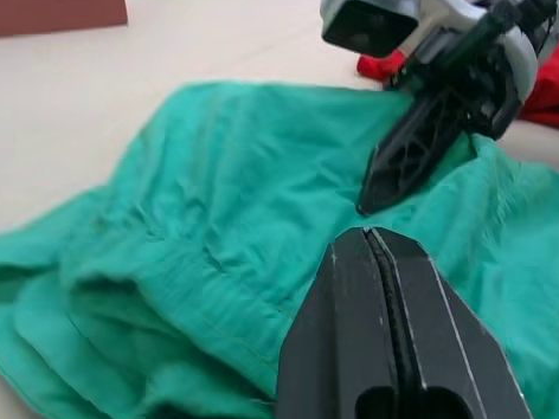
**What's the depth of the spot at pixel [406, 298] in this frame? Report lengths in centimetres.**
Approx. 6.6 cm.

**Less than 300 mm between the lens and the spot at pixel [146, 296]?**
Yes.

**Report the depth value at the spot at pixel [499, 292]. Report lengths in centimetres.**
Approx. 14.6 cm.

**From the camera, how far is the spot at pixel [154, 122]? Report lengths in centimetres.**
Approx. 22.4 cm.

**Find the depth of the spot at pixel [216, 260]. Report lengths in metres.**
Approx. 0.136 m.

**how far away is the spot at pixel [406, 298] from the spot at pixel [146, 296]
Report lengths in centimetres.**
Approx. 8.3 cm.

